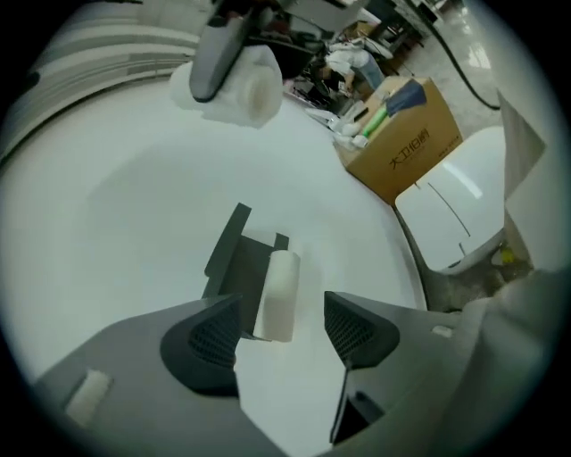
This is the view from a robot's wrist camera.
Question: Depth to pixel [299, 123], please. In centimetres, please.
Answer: I'd say 98.7 cm.

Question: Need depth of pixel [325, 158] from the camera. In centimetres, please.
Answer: 72.8 cm.

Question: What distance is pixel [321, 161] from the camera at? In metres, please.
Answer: Close to 0.670 m.

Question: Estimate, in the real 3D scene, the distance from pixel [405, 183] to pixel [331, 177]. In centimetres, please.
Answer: Somewhere around 61.6 cm.

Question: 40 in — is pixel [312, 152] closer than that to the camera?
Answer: Yes.

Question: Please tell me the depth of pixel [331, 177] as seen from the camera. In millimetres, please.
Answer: Pixel [331, 177] sits about 609 mm away.

